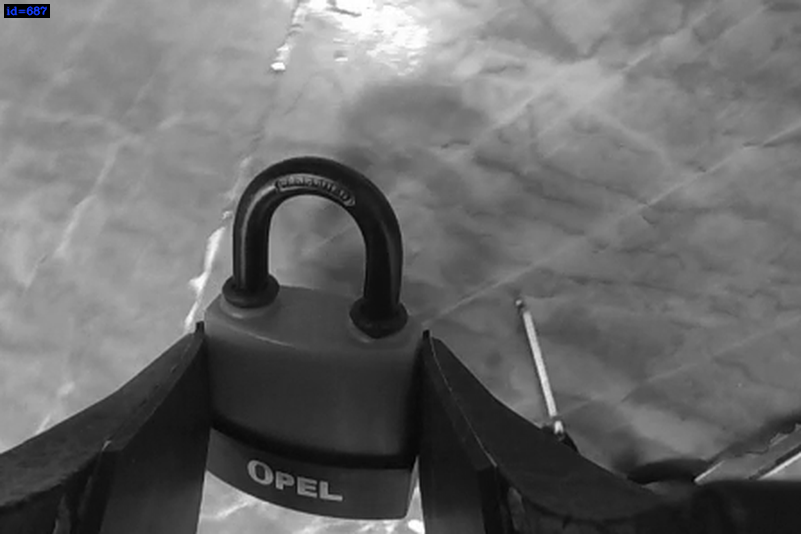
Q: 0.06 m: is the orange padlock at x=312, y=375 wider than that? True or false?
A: false
